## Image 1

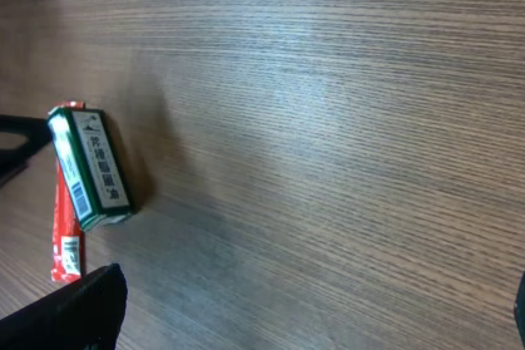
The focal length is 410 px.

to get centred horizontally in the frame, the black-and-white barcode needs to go right.
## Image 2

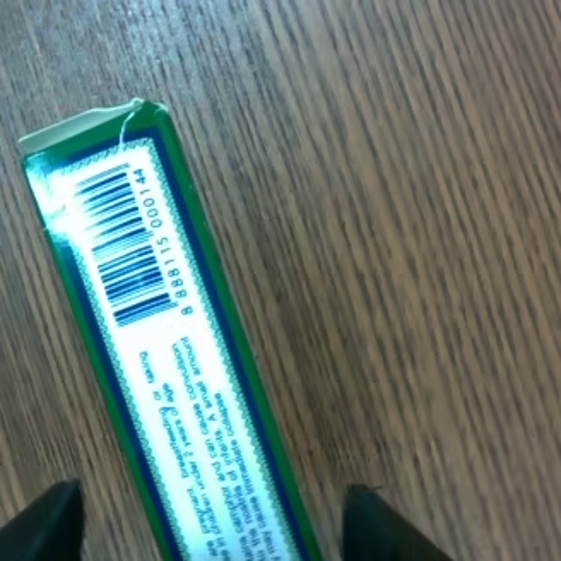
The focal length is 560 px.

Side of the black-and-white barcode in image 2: left.
